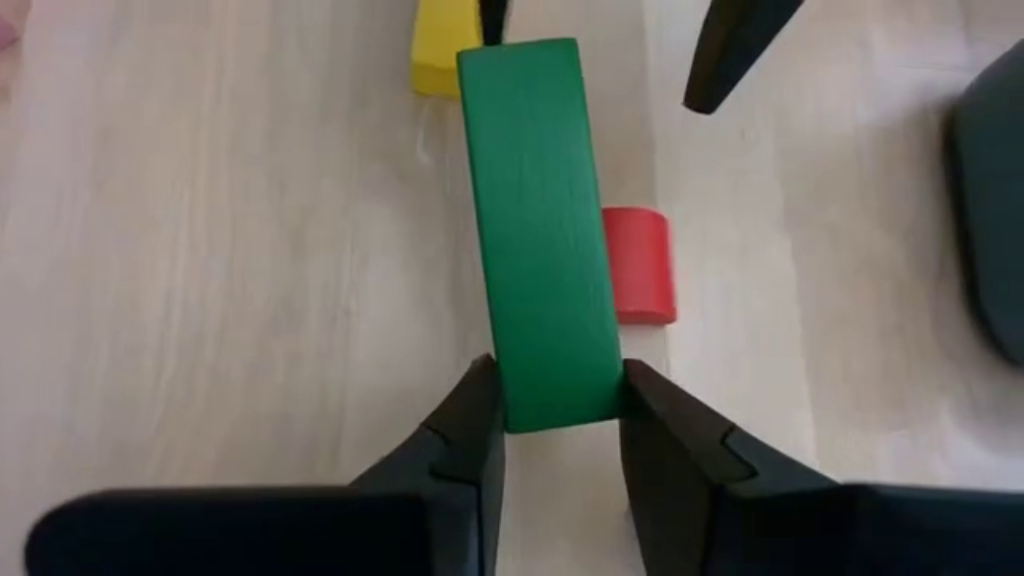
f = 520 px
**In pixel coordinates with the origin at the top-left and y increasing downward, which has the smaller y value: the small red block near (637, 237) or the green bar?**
the green bar

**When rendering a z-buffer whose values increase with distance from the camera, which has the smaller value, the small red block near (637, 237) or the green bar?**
the green bar

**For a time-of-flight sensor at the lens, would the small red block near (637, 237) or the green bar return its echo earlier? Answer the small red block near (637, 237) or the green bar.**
the green bar

